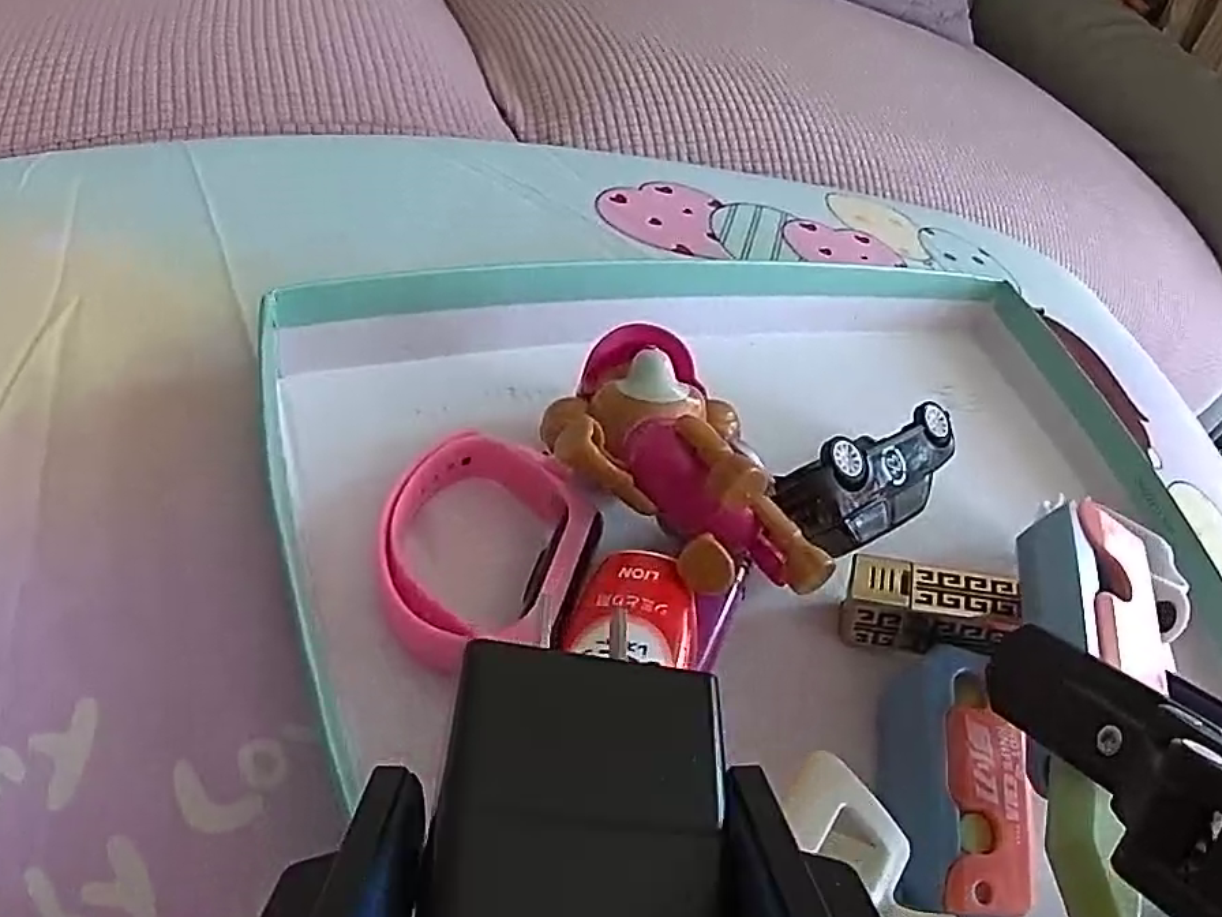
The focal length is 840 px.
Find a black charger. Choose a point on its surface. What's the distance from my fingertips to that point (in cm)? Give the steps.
Where the fingertips would meet: pixel (558, 795), depth ~ 13.1 cm
Black charger: pixel (574, 884), depth ~ 9.7 cm
Forward = object depth - fingertip depth = 9.7 - 13.1 = -3.4 cm
Right of the fingertips ~ 0.2 cm
Down from the fingertips ~ 0.3 cm
Total distance = sqrt(forward**2 + right**2 + down**2) = sqrt((-3.4)**2 + 0.2**2 + 0.3**2) = 3.4 cm
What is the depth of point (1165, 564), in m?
0.208
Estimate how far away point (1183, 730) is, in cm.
9.9
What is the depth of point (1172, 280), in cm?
56.5
